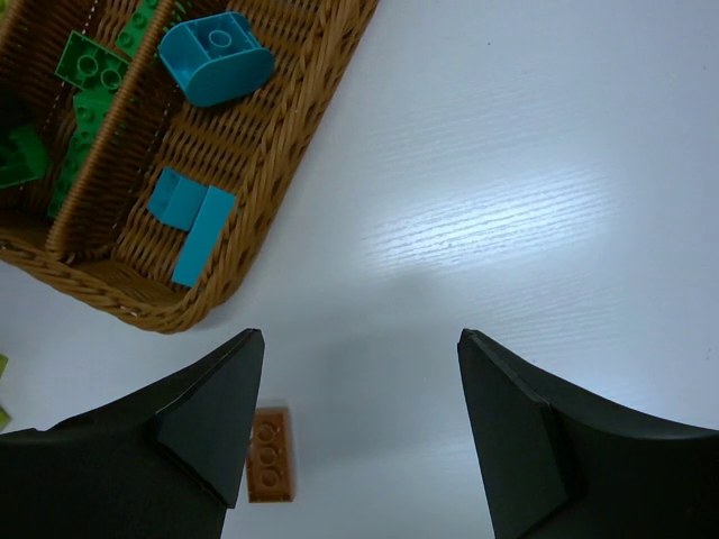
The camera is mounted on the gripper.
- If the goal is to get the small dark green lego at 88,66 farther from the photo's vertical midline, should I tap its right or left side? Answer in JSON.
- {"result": "right"}
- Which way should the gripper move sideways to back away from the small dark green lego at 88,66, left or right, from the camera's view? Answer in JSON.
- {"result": "right"}
